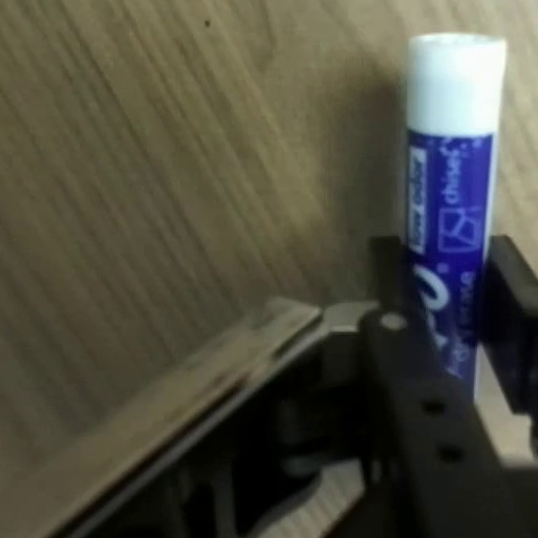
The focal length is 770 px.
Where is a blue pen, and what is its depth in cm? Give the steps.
Position in the image: (454, 191)
Opposite edges: (407, 203), (491, 210)
Apparent size = sqrt((491 - 407)^2 + (210 - 203)^2) = 84 px
Real size ≈ 1.7 cm
Depth = focal length * real size / apparent size = 770 * 1.7 / 84 = 15.6 cm
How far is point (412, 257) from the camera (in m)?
0.160
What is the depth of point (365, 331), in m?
0.125
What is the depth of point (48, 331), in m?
0.203
